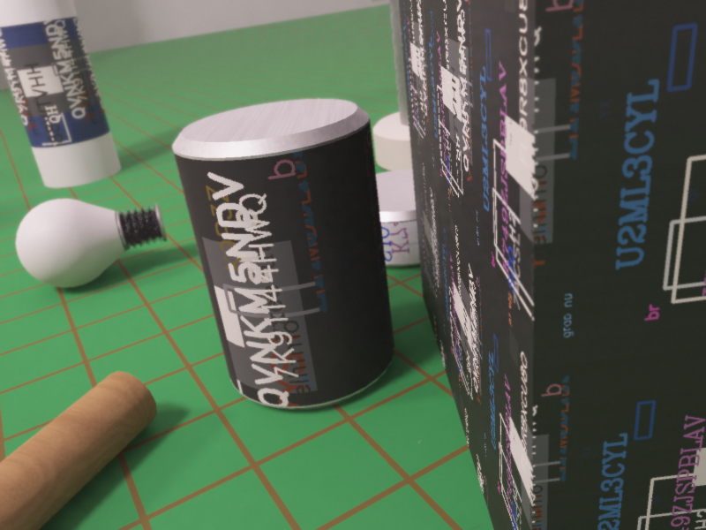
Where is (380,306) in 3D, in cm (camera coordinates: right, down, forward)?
(1.1, 1.6, 24.6)

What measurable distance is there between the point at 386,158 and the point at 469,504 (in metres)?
0.358

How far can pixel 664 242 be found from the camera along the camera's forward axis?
0.342ft

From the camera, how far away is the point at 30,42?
1.803 feet

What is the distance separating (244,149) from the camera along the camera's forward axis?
199mm

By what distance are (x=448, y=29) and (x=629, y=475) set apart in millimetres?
111

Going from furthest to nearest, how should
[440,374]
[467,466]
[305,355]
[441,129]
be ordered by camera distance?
[440,374] > [305,355] > [467,466] > [441,129]

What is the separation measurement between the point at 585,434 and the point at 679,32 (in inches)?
2.93

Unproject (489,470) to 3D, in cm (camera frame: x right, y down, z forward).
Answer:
(4.0, 6.0, 17.8)

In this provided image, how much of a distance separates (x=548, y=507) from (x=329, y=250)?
0.379ft

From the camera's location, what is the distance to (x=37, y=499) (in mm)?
196

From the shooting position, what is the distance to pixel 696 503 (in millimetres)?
131

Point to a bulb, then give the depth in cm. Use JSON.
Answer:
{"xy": [81, 239], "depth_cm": 35.8}

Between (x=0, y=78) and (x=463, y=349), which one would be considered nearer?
(x=463, y=349)

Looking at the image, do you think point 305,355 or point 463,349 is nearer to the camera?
point 463,349

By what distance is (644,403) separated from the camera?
11.9 cm

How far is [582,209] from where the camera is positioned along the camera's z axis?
0.332 ft

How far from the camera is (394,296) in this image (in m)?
0.323
